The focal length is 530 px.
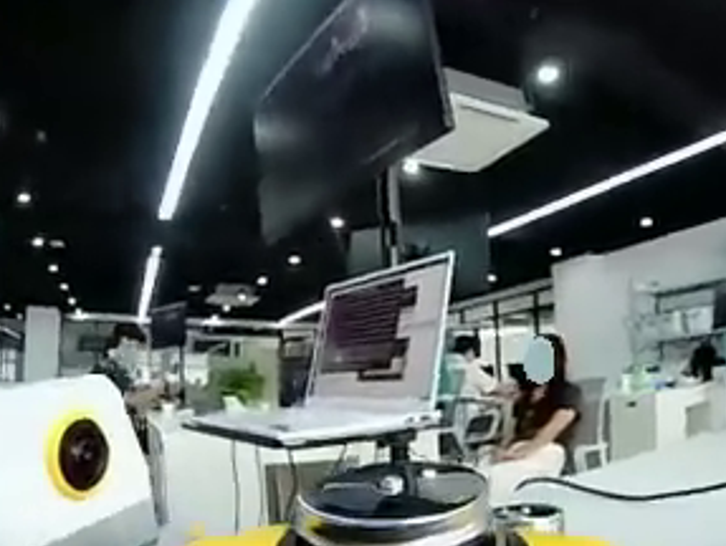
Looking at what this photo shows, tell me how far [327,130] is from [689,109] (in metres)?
3.878

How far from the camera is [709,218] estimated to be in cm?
481.1

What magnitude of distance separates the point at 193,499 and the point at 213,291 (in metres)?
4.946

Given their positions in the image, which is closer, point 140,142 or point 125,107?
point 125,107

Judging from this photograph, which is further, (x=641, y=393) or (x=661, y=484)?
(x=641, y=393)

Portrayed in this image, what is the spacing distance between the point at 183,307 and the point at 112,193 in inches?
66.49

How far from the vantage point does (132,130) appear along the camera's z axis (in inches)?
155.73

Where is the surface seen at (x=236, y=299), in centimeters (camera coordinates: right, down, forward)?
(-153.0, 31.3, 633.3)

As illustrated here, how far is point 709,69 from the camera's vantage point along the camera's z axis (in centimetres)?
303.2

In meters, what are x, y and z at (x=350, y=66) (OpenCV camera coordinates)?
(-0.025, -0.345, 0.849)

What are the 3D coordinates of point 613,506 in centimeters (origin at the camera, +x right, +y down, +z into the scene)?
(28.9, 27.3, 53.0)

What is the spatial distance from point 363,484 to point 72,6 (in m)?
3.468

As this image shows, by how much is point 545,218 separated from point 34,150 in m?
5.024

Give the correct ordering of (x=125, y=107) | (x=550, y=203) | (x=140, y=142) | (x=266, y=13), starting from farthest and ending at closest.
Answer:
(x=550, y=203) → (x=140, y=142) → (x=125, y=107) → (x=266, y=13)

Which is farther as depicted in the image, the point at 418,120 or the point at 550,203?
the point at 550,203

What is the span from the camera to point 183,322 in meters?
4.106

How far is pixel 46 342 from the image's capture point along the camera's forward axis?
21.178ft

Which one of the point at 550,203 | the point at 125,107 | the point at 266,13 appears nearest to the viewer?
the point at 266,13

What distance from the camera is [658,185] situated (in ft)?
15.944

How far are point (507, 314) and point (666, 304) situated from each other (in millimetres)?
1802

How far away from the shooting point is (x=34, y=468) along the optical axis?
0.122 m

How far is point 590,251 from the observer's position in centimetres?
555.9

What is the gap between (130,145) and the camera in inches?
163.70
